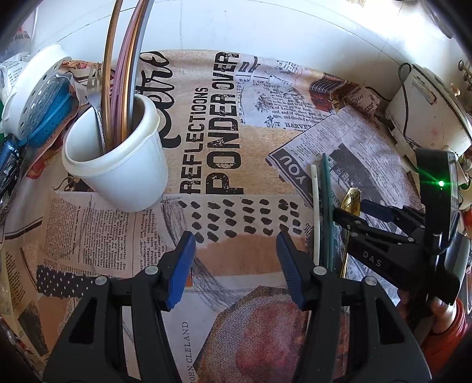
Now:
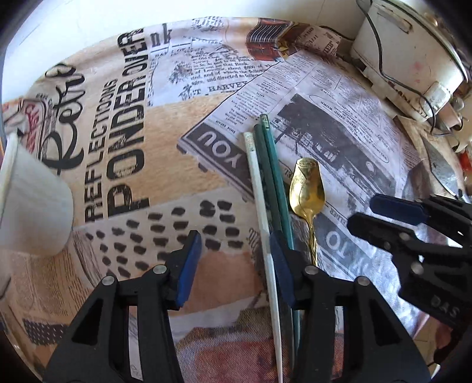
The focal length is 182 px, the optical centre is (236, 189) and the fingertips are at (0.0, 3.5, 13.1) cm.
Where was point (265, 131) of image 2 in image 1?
[325, 166]
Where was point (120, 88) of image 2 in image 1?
[213, 98]
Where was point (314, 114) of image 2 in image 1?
[352, 160]
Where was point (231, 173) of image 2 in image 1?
[299, 187]
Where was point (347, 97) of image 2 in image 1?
[375, 151]
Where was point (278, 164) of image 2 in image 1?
[330, 189]
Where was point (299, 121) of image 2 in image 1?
[342, 163]
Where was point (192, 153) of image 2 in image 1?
[276, 167]
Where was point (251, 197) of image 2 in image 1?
[310, 205]
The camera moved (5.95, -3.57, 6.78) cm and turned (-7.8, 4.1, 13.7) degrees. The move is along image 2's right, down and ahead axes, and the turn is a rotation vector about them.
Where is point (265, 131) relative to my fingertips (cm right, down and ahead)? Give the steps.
In image 1: (325, 166)
Lens distortion: too large to triangulate
Depth by eye ≈ 15.6 cm
Right of the camera ≈ 2.6 cm
Down from the camera ≈ -5.2 cm
From the fingertips = (right, down, depth) - fingertips = (2.6, -5.2, 15.6) - (0.0, 3.5, 13.1) = (2.6, -8.7, 2.5) cm
Between the fingers? no
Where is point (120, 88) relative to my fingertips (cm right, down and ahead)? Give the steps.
In image 1: (213, 98)
Lens distortion: too large to triangulate
Depth by eye ≈ 17.9 cm
Right of the camera ≈ -15.6 cm
Down from the camera ≈ -13.6 cm
From the fingertips = (right, down, depth) - fingertips = (-15.6, -13.6, 17.9) - (0.0, 3.5, 13.1) = (-15.6, -17.1, 4.8) cm
Between the fingers? no
